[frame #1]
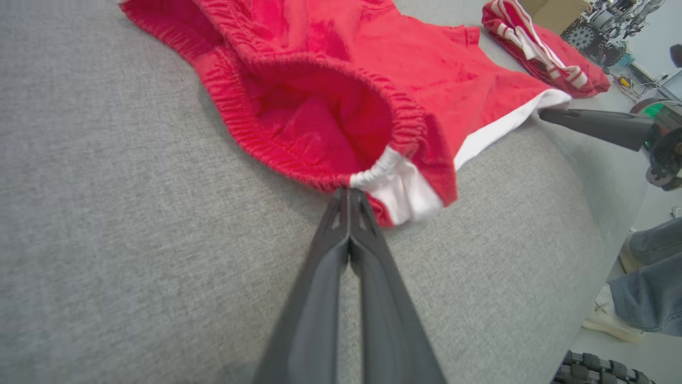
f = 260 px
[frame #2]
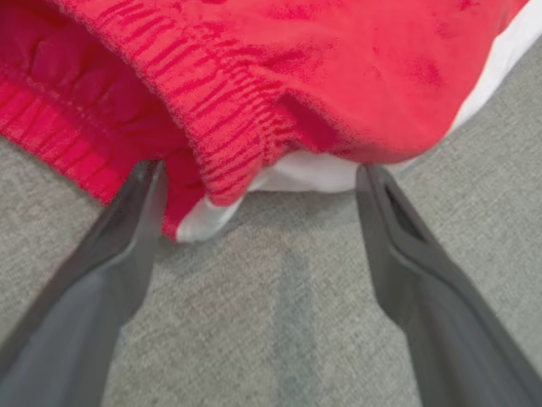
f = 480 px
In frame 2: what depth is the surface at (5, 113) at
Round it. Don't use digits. Eleven centimetres
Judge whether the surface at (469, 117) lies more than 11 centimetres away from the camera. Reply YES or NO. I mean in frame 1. YES
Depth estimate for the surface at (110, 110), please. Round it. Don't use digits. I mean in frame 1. Eleven centimetres
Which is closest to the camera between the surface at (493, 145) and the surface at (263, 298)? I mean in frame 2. The surface at (263, 298)
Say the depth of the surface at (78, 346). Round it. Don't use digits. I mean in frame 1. Seven centimetres
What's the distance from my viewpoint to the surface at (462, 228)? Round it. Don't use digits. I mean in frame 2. Sixteen centimetres
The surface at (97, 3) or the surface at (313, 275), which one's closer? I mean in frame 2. The surface at (97, 3)
